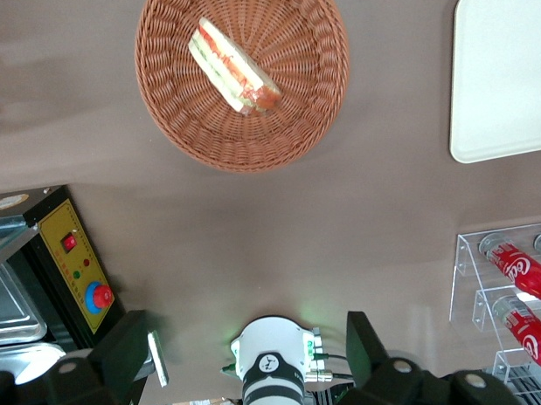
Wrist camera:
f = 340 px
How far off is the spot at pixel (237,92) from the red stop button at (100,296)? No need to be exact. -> Approximately 46 cm
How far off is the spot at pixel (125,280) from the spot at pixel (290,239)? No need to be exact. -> Approximately 35 cm
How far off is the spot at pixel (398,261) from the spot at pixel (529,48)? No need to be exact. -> Approximately 41 cm
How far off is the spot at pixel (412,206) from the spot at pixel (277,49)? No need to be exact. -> Approximately 36 cm
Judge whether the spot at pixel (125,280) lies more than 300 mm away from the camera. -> Yes
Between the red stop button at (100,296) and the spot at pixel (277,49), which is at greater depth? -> The red stop button at (100,296)
